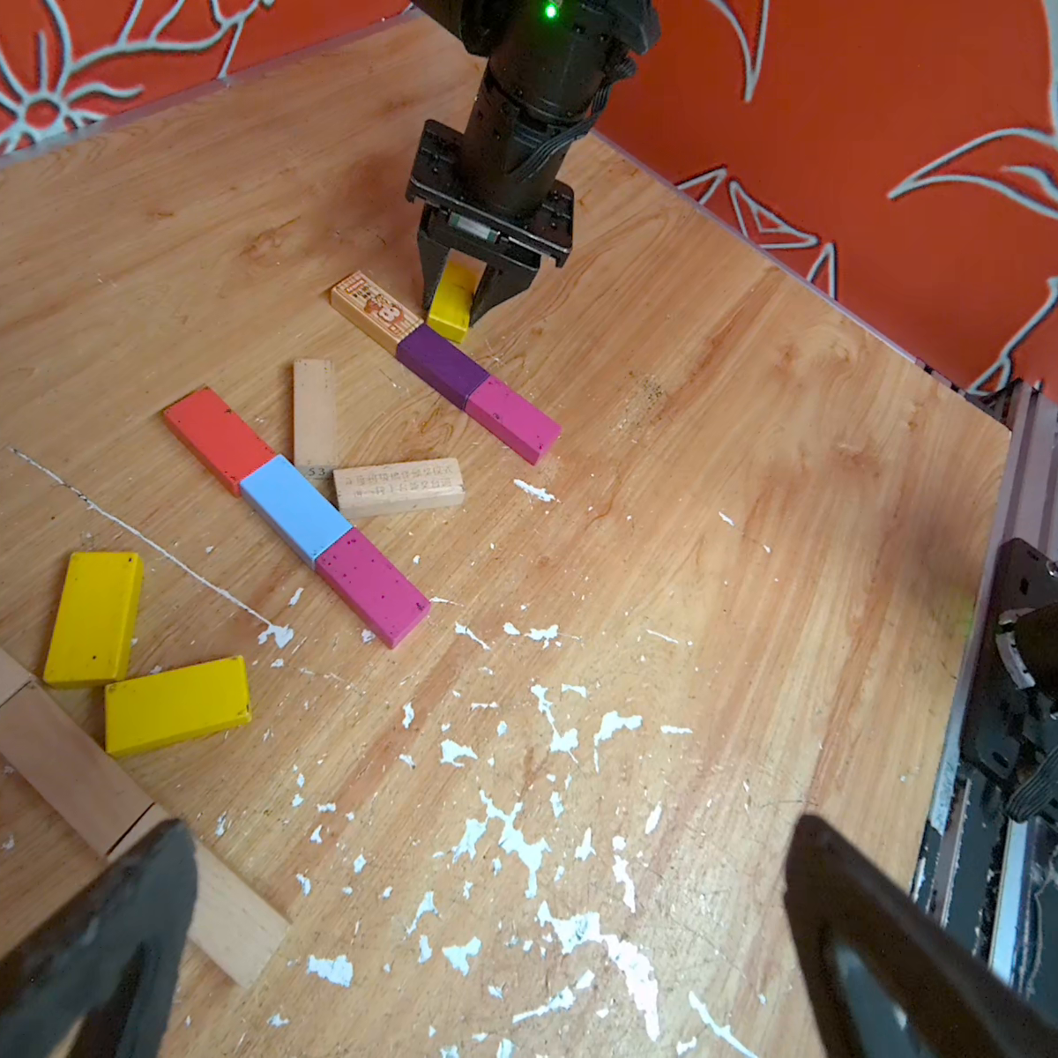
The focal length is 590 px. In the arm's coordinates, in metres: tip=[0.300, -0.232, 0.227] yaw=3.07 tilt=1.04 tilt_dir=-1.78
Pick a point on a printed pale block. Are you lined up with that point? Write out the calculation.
Printed pale block: pixel (375, 309)
Going straight down, the gripper lands at: (389, 884)
Error right in the picture ≈ -0.038 m
Error up in the picture ≈ 0.320 m
Picture right, in the arm's axes = (cos(yaw), sin(yaw)) = (cos(3.07), sin(3.07)) = (-0.997, 0.072)
Picture up, in the arm's axes = (-sin(yaw), cos(yaw)) = (-0.072, -0.997)
Move = error right * picture right + error up * picture up = -0.038 * (-0.997, 0.072) + 0.320 * (-0.072, -0.997) = (0.015, -0.322) m
Goal = tip + move = (0.300, -0.232) + (0.015, -0.322) = (0.315, -0.554) m
Distance to move = sqrt(0.015^2 + (-0.322)^2) = 0.322 m
Lined up (within 0.02 m)? 0.322 >= 0.02, so no
